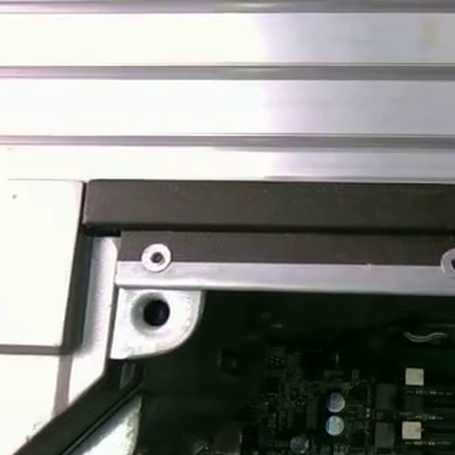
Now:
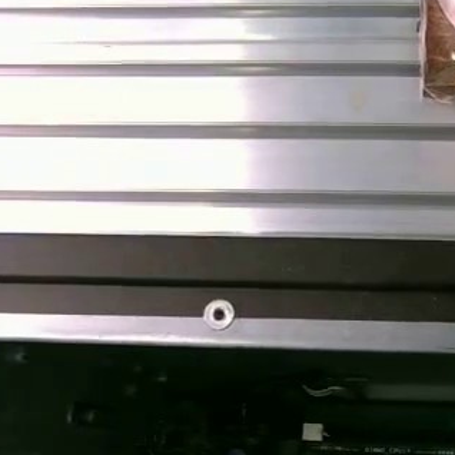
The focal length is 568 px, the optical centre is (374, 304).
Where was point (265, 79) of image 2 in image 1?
[333, 16]
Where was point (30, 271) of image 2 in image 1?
[258, 219]
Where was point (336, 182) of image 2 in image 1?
[412, 125]
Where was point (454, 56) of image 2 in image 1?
out of view
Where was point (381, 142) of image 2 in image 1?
out of view
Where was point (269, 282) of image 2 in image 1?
out of view
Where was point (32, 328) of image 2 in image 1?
[264, 277]
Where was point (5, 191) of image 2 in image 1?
[70, 136]
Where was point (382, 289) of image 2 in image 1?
out of view
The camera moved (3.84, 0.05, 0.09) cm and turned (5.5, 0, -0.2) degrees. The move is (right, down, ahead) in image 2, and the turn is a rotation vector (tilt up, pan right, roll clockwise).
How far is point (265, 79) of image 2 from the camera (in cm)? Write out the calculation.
In image 1: (333, 16)
Lens distortion: small
Without the rotation = (333, 16) rotated by (-5.5, 0, 0.2) degrees = (336, 81)
Parallax in x = 336 - 265 = 71 px
Pixels from centre = 336 - 374 = -38 px
Depth = (focal length * move right - pixels from centre * move ahead) / parallax = (568 * 3.84 - (-38) * 0.09) / 71 = (2181.12 - (-3.42)) / 71 = 2184.54 / 71 = 30.8 cm
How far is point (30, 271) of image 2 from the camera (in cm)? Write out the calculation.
In image 1: (258, 219)
Lens distortion: small
Without the rotation = (258, 219) rotated by (-5.5, 0, 0.2) degrees = (259, 274)
Parallax in x = 259 - 30 = 229 px
Pixels from centre = 259 - 374 = -115 px
Depth = (focal length * move right - pixels from centre * move ahead) / parallax = (568 * 3.84 - (-115) * 0.09) / 229 = (2181.12 - (-10.35)) / 229 = 2191.47 / 229 = 9.6 cm
